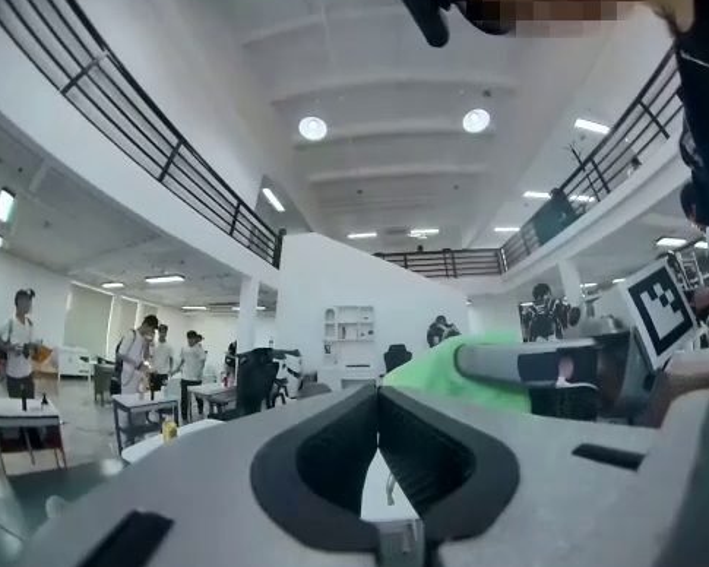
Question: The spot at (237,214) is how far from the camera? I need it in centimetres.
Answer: 338.8 cm

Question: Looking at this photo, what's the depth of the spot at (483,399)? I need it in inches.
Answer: 5.3 in

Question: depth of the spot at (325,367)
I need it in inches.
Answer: 143.2 in

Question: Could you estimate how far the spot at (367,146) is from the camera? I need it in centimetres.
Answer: 478.0 cm

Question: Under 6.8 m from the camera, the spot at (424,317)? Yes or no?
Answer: yes

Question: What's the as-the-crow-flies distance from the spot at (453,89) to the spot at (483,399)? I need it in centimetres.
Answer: 535.2 cm

